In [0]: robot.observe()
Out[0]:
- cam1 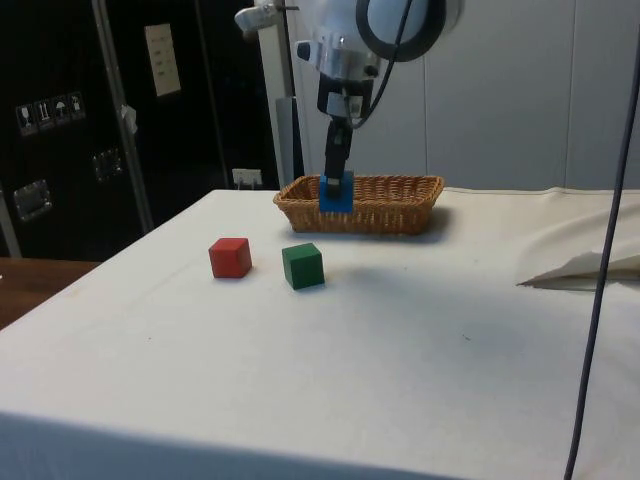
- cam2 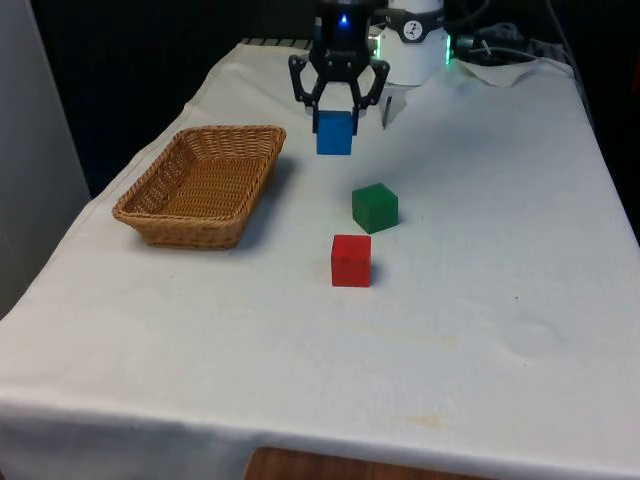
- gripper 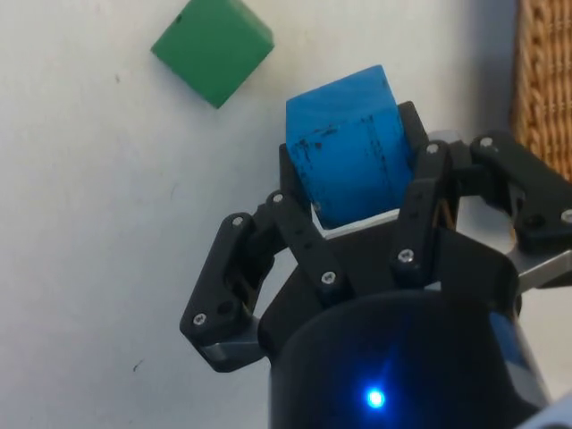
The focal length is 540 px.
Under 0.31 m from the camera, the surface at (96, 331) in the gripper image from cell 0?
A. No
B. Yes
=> A
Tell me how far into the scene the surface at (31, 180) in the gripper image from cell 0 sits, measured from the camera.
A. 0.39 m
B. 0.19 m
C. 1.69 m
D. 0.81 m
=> A
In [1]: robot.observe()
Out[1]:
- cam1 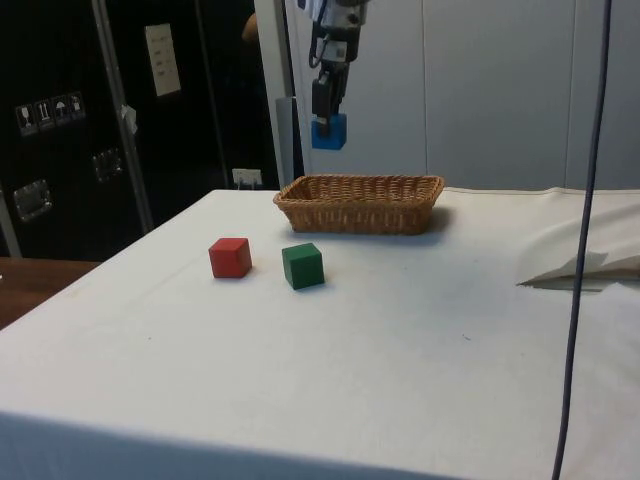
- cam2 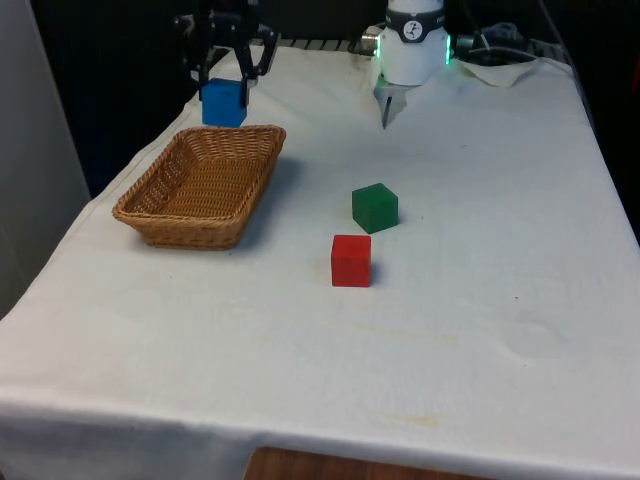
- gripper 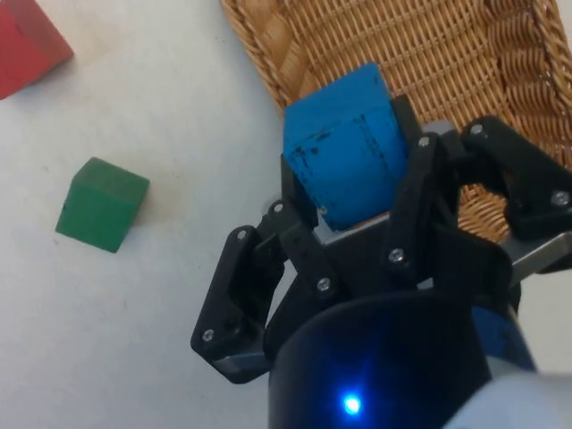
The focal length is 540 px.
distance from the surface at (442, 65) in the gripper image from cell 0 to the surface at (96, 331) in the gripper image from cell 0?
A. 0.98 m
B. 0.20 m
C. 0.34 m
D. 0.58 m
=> C
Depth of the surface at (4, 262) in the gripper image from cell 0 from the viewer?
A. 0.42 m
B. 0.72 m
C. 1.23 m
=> A
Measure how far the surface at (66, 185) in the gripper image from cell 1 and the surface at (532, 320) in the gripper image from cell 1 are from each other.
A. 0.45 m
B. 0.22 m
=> A
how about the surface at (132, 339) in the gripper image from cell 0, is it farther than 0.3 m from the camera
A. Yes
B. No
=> A
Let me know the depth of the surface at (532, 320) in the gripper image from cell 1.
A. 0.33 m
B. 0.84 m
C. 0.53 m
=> C
